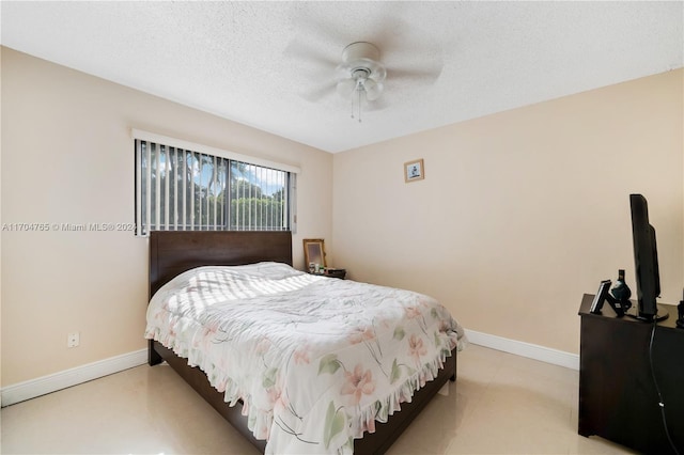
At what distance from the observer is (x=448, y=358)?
2.12 meters

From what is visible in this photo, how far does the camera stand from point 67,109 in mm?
2164

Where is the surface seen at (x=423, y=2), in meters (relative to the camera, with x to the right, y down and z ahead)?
(0.43, -1.19, 1.50)

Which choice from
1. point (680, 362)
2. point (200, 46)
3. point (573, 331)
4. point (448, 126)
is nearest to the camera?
point (680, 362)

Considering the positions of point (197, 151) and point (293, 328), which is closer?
point (293, 328)

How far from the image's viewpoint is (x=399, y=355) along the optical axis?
5.27ft

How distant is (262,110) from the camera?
2871 mm

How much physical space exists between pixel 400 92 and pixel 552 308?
2.40 metres

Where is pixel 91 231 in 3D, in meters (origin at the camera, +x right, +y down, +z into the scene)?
(-2.01, 0.03, 2.27)

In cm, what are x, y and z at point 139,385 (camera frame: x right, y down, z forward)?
(-157, 122, 220)

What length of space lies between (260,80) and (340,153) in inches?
85.3

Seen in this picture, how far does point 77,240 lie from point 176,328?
44.1 inches

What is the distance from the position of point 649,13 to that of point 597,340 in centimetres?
184

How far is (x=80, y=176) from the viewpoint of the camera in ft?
7.27

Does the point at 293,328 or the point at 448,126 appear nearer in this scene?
the point at 293,328

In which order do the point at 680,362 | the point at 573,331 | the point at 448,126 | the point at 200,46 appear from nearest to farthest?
the point at 680,362 → the point at 200,46 → the point at 573,331 → the point at 448,126

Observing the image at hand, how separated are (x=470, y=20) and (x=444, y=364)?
222cm

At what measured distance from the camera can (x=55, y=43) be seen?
6.18 ft

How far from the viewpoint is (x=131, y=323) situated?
2.47 meters

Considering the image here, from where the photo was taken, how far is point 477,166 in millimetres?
3029

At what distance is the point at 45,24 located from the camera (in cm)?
171

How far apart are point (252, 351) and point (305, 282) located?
1.38 meters
